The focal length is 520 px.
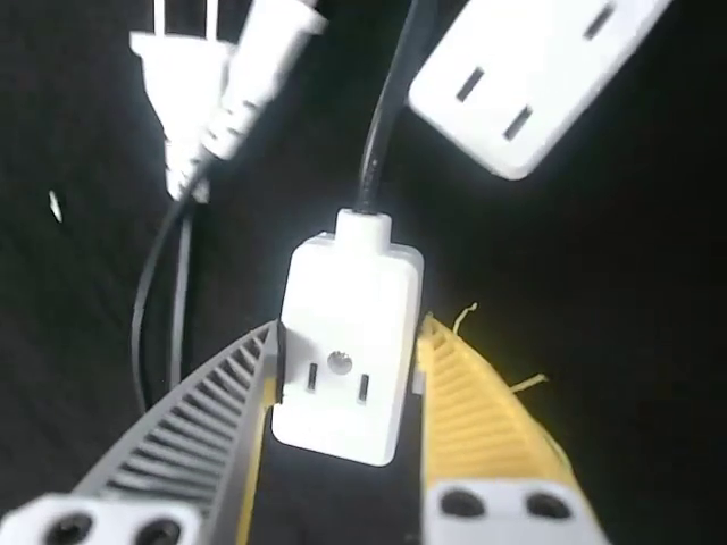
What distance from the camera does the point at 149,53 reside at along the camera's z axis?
122 millimetres

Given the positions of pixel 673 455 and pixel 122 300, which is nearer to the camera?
pixel 673 455

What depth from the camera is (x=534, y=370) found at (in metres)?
0.132

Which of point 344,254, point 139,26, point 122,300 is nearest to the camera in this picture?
point 344,254

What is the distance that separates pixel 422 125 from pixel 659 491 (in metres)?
0.111

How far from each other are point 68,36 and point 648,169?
0.494 feet

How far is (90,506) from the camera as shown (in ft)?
0.230

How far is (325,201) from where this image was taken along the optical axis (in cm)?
13.4

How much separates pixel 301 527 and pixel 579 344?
0.100 metres

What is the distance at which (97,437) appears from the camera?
17.2 centimetres

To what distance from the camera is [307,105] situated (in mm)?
129

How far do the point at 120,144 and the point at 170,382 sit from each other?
7.1 centimetres

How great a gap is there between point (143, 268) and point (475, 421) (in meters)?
0.105

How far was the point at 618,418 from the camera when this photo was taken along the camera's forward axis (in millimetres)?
131

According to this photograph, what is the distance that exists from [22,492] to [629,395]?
202mm

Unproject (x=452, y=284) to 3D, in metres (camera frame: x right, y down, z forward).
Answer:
(0.026, 0.005, 0.132)

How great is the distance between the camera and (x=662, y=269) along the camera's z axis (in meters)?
0.120

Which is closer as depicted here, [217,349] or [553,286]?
[553,286]

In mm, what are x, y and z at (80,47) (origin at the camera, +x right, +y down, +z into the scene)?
(-73, -59, 141)

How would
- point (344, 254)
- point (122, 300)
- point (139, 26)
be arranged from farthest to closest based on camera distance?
point (122, 300) > point (139, 26) > point (344, 254)

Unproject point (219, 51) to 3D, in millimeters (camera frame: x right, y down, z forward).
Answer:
(-30, -49, 118)

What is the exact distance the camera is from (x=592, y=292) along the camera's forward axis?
0.125m

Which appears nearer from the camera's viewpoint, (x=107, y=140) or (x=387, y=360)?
(x=387, y=360)
